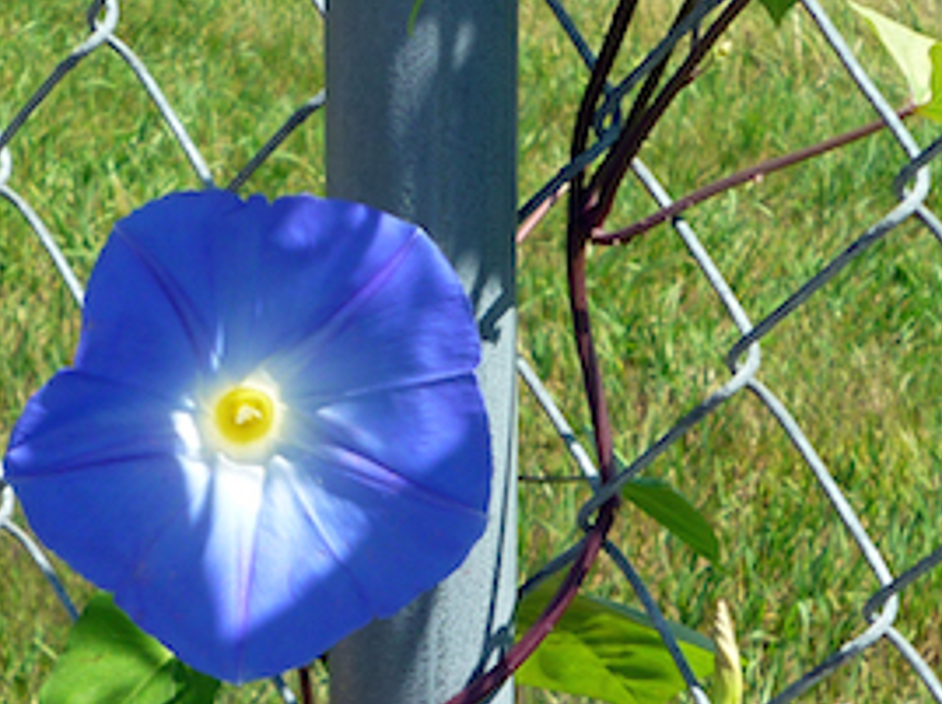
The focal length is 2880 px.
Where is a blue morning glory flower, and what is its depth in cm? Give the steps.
Pixel: (260, 429)
Opposite edges: (152, 635), (376, 211)
Size in pixels = √((376 - 152)² + (635 - 211)²) = 480 px
Actual size ≈ 9.8 cm
Distance from the camera = focal length · actual size / size in pixels = 2880 · 9.8 / 480 = 58.8 cm
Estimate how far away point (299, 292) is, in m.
0.589
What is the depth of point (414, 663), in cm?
61.4
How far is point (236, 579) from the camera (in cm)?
58.7
